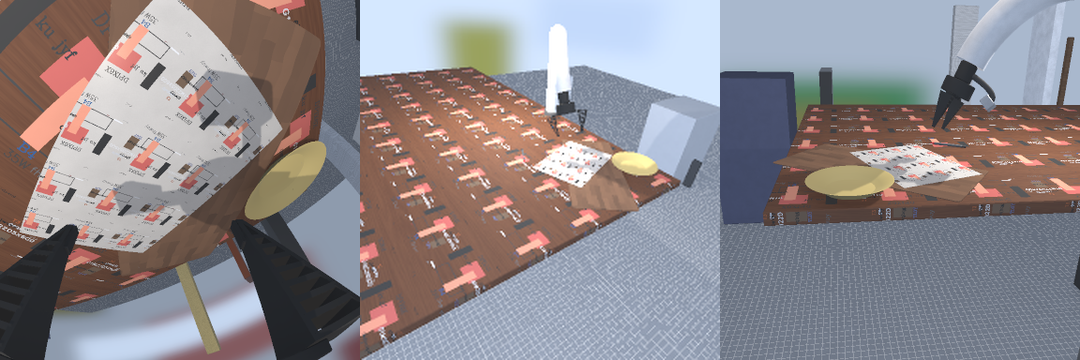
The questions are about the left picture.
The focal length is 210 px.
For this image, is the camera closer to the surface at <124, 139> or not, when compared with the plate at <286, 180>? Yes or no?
yes
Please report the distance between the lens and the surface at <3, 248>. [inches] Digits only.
8.2
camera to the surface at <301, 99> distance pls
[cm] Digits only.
21.3
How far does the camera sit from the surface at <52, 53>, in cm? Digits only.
9.8
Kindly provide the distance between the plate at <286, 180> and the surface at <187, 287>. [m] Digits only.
1.690
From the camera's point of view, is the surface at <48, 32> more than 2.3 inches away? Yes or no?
yes
